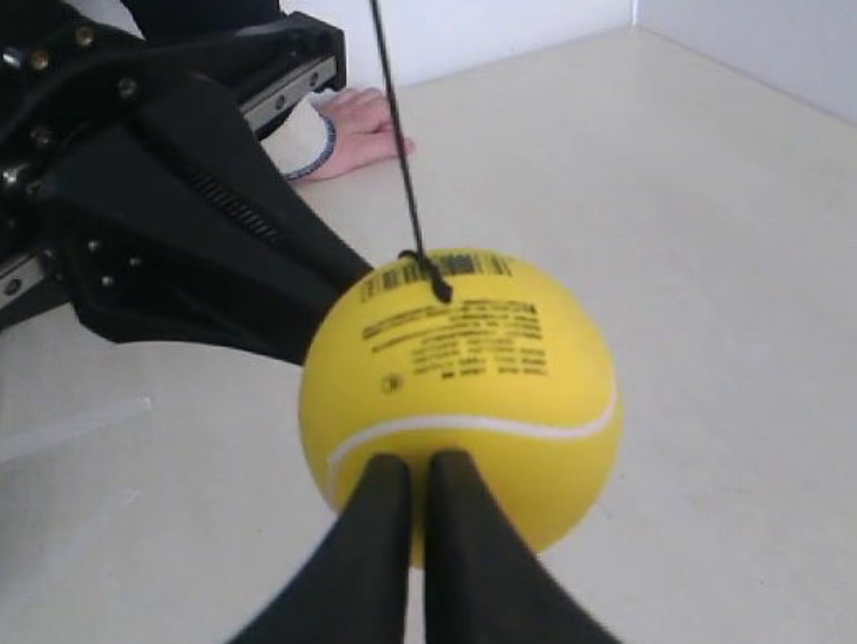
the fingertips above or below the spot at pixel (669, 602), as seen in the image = Above.
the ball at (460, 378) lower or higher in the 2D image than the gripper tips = Higher.
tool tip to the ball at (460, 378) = 0.021 meters.
